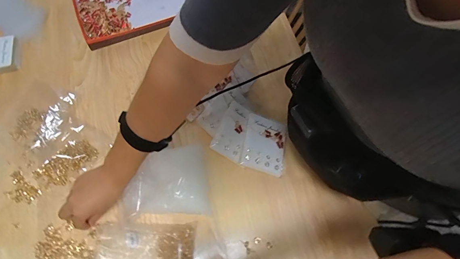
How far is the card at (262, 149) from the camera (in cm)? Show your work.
Edges: (269, 119), (260, 171)
Physical size ≈ 10.2 cm
Size in the image = √((269 - 260)² + (171 - 119)²) = 53 px
Focal length ≈ 290 px
Depth = focal length · physical size / size in the image = 290 · 10.2 / 53 = 55.8 cm
